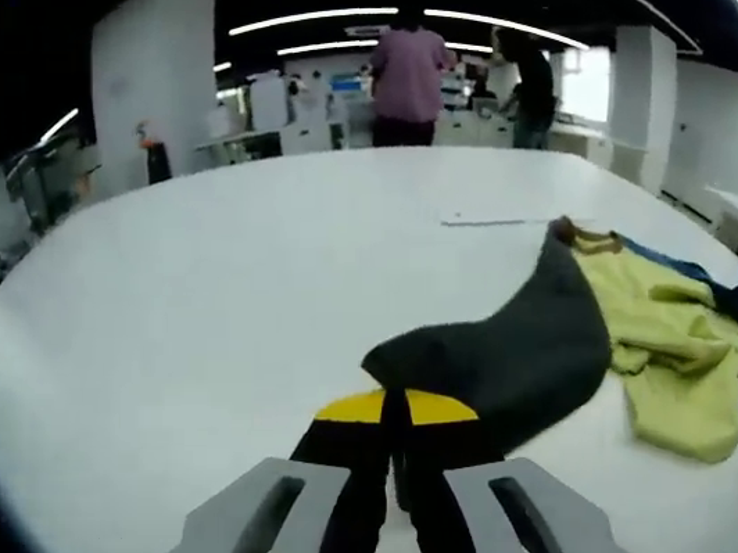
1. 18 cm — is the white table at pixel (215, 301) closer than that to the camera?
Nope.
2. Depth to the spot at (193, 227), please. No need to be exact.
Around 48 cm.
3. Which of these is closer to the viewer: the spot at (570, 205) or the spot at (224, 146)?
The spot at (570, 205).
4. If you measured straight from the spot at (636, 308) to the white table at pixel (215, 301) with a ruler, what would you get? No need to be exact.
Around 47 cm.
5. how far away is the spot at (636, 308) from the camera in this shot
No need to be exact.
Around 22 cm.
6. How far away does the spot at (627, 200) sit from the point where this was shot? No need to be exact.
Around 50 cm.
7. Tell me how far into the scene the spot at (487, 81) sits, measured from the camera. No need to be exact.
Around 410 cm.
